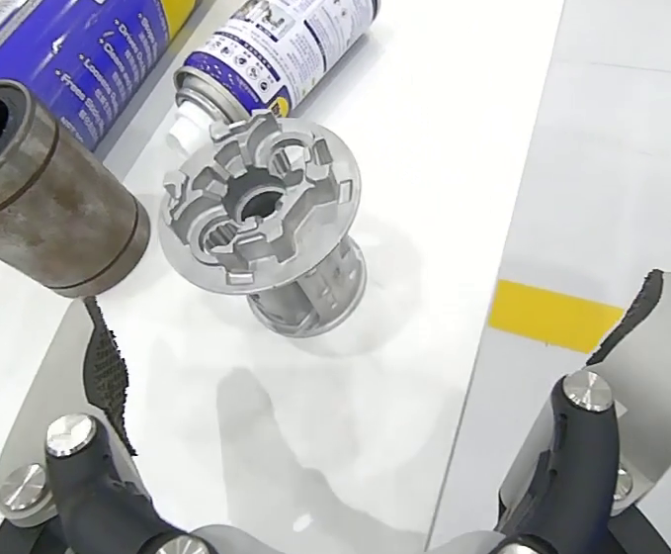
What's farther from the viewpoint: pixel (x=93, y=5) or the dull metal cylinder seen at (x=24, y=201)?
pixel (x=93, y=5)
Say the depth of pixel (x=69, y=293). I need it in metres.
0.200
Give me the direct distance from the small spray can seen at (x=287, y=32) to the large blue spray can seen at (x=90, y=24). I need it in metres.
0.088
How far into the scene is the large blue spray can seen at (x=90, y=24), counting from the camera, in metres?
0.205
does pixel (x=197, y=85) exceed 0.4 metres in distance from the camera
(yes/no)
no
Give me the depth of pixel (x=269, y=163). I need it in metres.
0.143
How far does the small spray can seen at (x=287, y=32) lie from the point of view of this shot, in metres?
0.188
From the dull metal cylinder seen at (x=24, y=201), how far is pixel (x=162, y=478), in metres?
0.100
